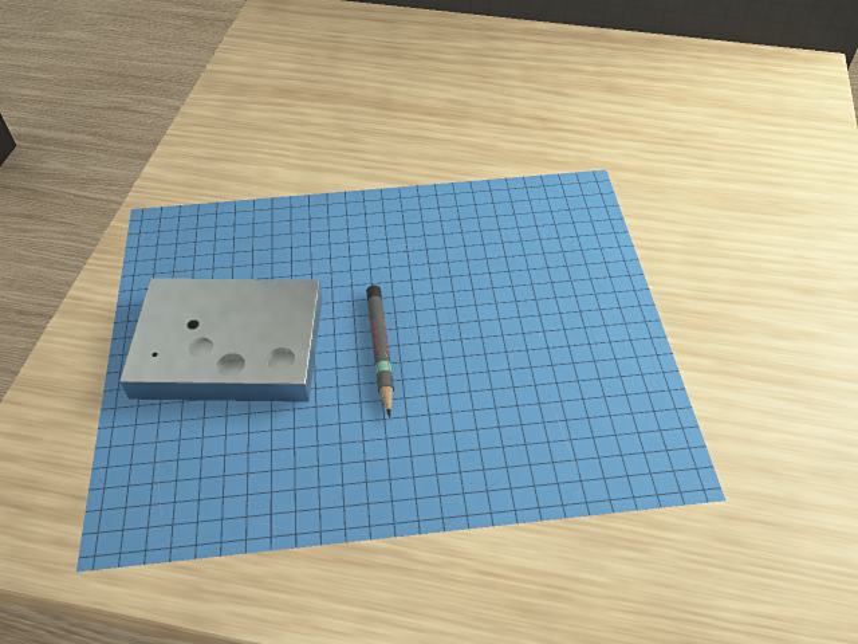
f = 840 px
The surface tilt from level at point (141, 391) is 90°.
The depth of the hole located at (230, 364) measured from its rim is 0.008 m.
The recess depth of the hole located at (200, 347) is 0.005 m.
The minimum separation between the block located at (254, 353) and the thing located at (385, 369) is 0.039 m.
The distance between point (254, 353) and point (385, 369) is 0.105 m.
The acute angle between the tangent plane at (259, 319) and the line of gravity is 90°.
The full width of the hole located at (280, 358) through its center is 0.022 m.
